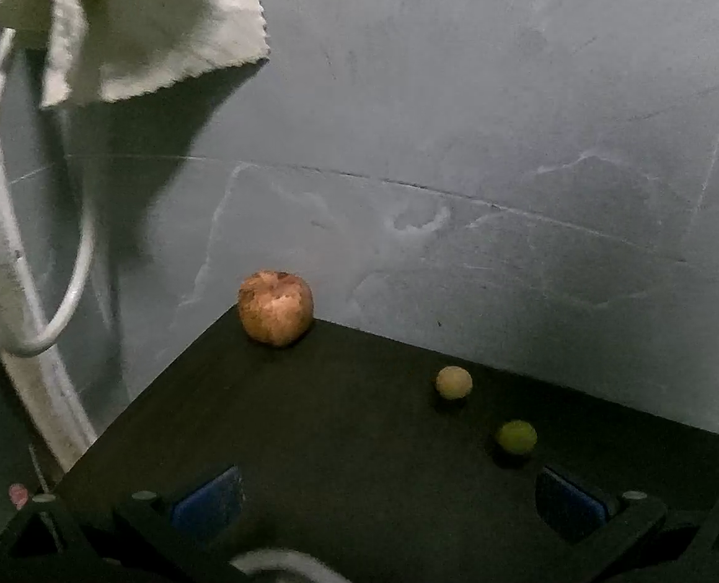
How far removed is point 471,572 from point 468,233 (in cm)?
23.6

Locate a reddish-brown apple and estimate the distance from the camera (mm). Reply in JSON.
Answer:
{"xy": [274, 317], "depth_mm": 359}

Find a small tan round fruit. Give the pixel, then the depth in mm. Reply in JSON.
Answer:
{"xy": [454, 382], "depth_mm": 333}

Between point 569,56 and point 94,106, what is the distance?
0.438 metres

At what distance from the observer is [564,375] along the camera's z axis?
14.27 inches

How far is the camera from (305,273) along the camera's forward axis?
411 millimetres

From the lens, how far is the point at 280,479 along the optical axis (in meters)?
0.274

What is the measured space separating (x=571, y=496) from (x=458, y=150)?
257 millimetres

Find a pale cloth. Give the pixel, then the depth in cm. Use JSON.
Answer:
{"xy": [136, 19], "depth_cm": 27.1}

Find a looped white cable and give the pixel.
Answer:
(30,237)

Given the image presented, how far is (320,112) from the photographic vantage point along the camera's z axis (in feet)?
1.096

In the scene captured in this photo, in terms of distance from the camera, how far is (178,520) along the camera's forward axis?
3.73 inches

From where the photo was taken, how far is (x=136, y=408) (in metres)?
0.313

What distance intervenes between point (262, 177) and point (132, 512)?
0.330 meters

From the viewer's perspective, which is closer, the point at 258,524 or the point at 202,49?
the point at 258,524

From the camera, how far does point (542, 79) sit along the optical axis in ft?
0.871

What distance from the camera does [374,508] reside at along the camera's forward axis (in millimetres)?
259

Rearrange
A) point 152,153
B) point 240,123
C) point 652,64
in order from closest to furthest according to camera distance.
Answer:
point 652,64, point 240,123, point 152,153

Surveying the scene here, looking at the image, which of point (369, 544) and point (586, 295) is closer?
point (369, 544)

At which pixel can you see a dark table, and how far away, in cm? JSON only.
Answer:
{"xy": [335, 436], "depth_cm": 30.8}

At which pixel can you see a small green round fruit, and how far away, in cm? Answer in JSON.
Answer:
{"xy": [517, 438], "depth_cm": 29.0}

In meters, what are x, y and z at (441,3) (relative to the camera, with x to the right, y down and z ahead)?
(0.050, -0.198, 0.263)

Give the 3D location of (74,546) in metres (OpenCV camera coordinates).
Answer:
(-0.054, 0.044, 0.063)
